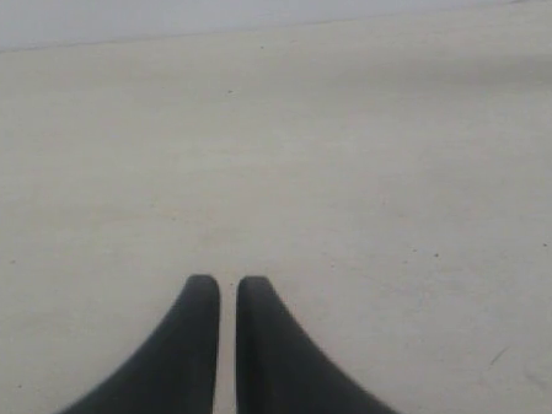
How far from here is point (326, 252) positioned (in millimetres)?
363

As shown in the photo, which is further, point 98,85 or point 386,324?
point 98,85

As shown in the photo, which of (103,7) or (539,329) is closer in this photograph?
(539,329)

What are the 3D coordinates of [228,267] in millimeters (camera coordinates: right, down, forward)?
(-28, 36, 358)

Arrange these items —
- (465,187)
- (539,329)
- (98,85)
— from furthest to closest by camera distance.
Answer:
(98,85)
(465,187)
(539,329)

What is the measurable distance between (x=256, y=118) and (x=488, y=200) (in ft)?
0.632

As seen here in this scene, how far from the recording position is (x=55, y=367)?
31.0 centimetres

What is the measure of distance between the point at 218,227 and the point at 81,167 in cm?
13.8

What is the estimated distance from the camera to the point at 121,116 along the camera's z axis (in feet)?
1.685

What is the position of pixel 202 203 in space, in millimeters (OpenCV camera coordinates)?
(-50, -2, 409)

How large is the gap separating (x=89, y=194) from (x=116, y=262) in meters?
0.079

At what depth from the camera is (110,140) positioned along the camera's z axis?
18.99 inches

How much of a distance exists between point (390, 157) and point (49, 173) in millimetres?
253

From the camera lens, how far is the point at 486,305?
0.325m

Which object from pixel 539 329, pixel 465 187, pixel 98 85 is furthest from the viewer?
pixel 98 85

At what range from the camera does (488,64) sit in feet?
1.746

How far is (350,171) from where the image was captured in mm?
425

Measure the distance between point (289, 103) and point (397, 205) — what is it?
159mm

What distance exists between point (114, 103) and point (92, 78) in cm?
6.6

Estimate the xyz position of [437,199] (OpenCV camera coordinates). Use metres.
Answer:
(0.102, -0.005, 0.395)

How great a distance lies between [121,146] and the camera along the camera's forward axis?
474 mm

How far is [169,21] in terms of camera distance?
62.7 cm
